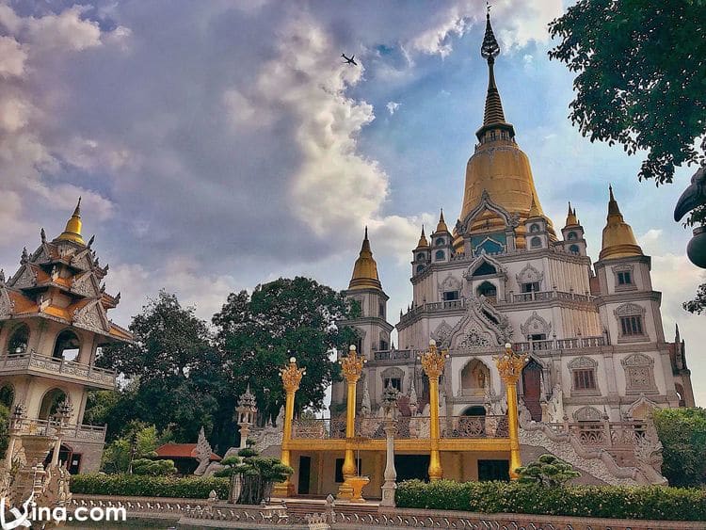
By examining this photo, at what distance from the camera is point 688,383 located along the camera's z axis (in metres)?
32.5

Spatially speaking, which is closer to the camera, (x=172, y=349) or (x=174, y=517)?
(x=174, y=517)

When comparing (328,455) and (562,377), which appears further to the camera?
(562,377)

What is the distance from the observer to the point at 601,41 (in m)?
11.0

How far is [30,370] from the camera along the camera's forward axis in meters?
25.9

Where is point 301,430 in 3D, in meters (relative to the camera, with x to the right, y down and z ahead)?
(-2.20, 7.11, 24.14)

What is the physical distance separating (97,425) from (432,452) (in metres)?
21.3

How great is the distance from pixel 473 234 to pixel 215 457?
23846 mm

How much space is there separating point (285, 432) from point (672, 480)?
16173 mm

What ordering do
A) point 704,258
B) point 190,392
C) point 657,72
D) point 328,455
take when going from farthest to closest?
point 190,392, point 328,455, point 657,72, point 704,258

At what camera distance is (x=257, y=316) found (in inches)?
1395

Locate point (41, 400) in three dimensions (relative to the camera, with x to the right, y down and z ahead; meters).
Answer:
(-15.34, 6.68, 27.73)

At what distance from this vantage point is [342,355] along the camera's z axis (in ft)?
120

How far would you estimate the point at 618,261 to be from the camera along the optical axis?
3456cm

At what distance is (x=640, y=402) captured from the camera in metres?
30.3

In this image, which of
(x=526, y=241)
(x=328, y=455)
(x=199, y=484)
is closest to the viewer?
(x=199, y=484)

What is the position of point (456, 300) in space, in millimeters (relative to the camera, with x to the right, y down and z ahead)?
(7021, 2437, 38312)

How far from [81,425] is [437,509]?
18942mm

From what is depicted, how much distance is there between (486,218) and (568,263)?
22.5ft

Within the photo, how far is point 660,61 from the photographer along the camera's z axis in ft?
35.0

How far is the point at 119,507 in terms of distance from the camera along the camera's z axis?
1875 cm

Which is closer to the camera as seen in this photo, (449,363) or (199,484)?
(199,484)

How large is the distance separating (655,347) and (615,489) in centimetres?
1902
